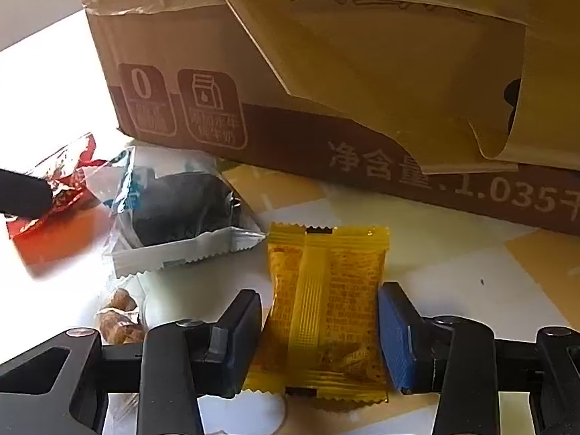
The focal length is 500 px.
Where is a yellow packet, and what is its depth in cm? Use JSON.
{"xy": [317, 348], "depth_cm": 12.9}
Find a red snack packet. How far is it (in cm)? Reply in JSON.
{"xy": [65, 170], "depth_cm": 24.8}
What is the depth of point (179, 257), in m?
0.189
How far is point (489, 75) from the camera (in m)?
0.168
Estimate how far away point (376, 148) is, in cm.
21.3
